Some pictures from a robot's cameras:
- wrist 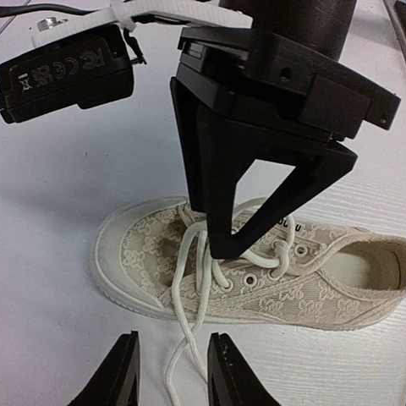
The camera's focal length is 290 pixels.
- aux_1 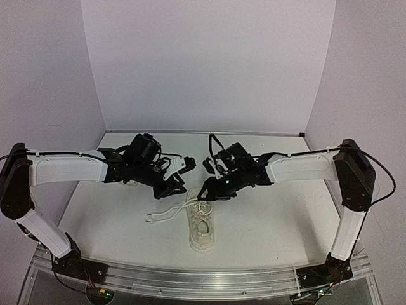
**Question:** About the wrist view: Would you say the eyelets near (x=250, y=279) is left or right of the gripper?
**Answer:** right

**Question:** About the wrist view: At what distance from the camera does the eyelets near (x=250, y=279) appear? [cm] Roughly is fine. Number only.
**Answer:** 17

